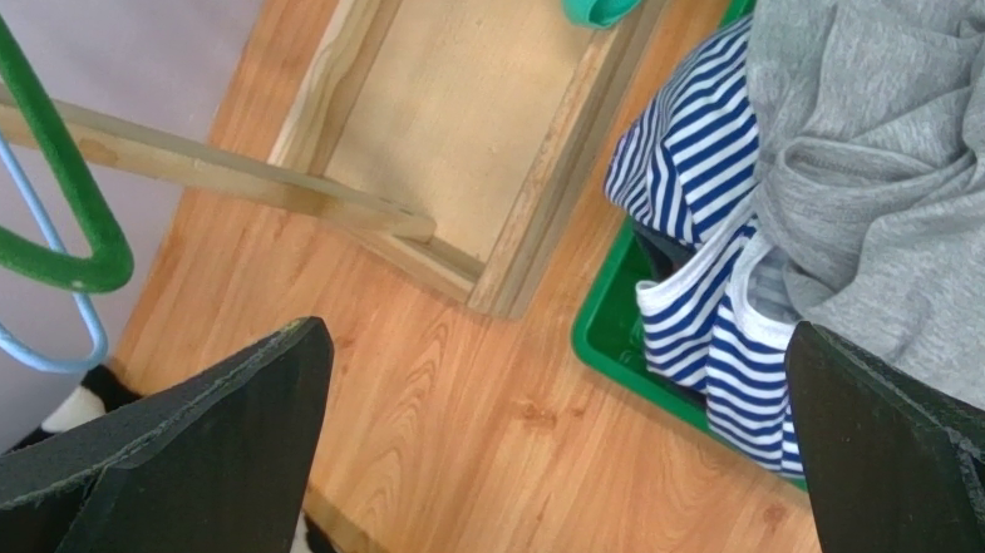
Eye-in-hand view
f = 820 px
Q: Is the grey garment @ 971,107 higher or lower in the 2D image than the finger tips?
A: higher
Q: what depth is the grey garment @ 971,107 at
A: 12.4 inches
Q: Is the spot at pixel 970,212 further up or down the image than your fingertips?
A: up
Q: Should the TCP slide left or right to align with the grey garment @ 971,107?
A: right
